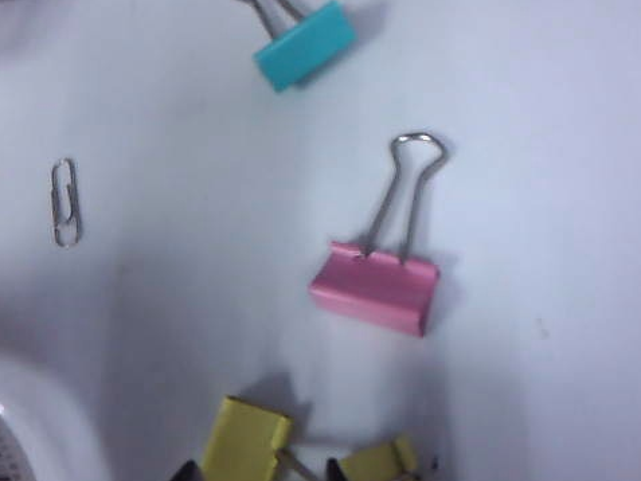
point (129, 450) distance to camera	14.8 centimeters
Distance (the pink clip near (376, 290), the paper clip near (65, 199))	9.9 centimeters
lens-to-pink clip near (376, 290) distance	13.5 centimeters
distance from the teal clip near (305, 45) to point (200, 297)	7.1 centimeters
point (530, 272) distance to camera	13.6 centimeters
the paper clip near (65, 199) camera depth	17.8 centimeters
